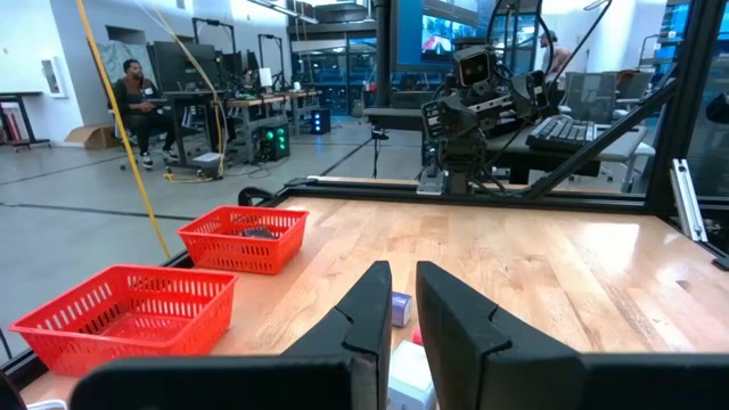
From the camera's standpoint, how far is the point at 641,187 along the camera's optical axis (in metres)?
0.72

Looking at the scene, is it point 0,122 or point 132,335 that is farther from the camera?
point 0,122

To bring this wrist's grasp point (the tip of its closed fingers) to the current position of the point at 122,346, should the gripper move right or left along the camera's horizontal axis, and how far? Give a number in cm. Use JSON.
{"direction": "left", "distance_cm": 20.7}

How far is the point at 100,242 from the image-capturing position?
2.50 meters

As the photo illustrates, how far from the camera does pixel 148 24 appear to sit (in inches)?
176.74

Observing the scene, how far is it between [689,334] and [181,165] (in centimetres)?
436.6

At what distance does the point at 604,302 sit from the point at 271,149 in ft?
14.38

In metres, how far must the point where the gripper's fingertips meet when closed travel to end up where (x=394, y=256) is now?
0.43

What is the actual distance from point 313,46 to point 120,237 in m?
3.48

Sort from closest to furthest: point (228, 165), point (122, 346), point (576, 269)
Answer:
1. point (122, 346)
2. point (576, 269)
3. point (228, 165)

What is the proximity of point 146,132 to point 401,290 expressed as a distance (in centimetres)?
461.4

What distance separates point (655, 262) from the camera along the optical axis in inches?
20.01

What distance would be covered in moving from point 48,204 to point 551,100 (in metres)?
4.13

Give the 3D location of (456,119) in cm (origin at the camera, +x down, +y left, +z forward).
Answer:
(-13.1, -12.9, 53.6)

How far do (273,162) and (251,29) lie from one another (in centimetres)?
188.1

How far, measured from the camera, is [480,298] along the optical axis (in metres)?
0.08

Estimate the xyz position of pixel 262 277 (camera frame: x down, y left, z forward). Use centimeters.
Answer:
(9.1, 13.9, 48.8)

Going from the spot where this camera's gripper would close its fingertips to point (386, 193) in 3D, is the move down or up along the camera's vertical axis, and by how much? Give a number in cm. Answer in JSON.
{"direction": "up", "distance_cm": 5.2}

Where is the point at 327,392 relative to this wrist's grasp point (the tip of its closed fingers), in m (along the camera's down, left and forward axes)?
(-0.001, 0.014, -0.073)

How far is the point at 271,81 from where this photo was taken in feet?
15.25

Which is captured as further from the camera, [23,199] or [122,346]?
[23,199]

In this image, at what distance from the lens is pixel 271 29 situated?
196.89 inches

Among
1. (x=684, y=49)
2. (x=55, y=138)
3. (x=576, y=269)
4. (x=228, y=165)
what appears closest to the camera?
(x=576, y=269)

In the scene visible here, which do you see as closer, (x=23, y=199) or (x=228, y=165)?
(x=23, y=199)

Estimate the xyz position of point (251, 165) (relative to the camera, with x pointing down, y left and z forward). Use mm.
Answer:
(-513, 1382, 4370)

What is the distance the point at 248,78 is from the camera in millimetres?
4415

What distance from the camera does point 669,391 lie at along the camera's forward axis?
36 mm
